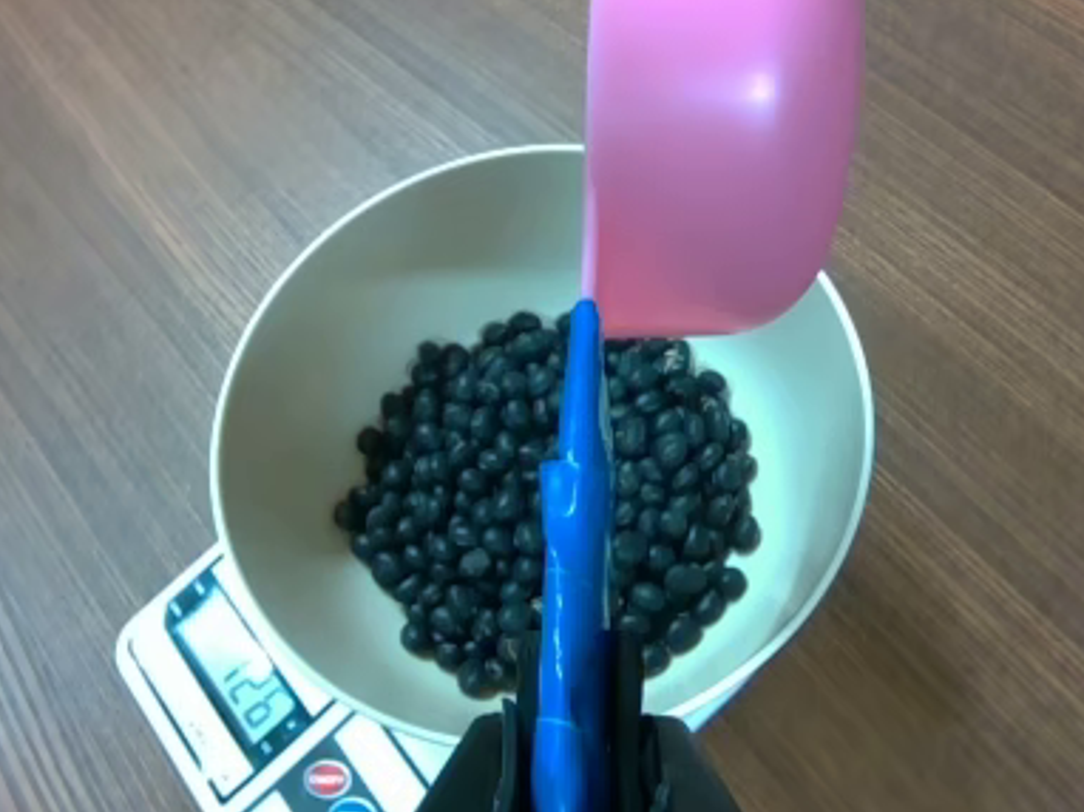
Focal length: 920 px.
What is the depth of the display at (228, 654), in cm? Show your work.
True span ≈ 4.9 cm
Edge pixels: (199, 608), (275, 728)
Apparent span = sqrt((275 - 199)^2 + (728 - 608)^2) = 142 px
Depth = focal length * true span / apparent span = 920 * 4.9 / 142 = 31.7 cm
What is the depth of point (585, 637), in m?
0.087
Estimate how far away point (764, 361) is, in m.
0.281
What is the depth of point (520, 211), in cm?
28.4
